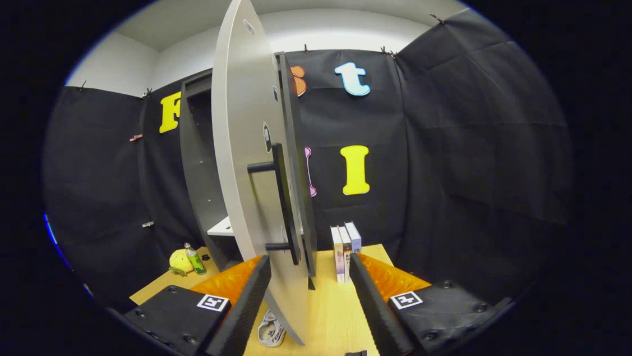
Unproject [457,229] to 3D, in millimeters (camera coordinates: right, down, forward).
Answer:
(696, 288, 666)

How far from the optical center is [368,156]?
0.988 metres

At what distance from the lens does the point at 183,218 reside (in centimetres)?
90.0

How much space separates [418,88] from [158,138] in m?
1.624

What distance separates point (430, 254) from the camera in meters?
0.843

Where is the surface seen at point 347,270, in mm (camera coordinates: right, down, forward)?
(121, 391, 595)

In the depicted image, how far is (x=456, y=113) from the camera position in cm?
61.1

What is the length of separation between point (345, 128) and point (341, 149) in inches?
5.38

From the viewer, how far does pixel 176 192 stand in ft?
2.901

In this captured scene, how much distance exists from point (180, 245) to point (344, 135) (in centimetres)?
132.7

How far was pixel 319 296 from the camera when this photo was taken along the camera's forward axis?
1.744 feet

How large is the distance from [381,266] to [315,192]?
894 millimetres

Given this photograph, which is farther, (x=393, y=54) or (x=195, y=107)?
(x=393, y=54)

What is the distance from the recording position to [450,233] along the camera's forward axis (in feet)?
2.337

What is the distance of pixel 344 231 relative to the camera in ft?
2.183

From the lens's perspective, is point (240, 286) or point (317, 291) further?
point (317, 291)

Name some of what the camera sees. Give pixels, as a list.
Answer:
- bench (334, 323)
- door (241, 155)
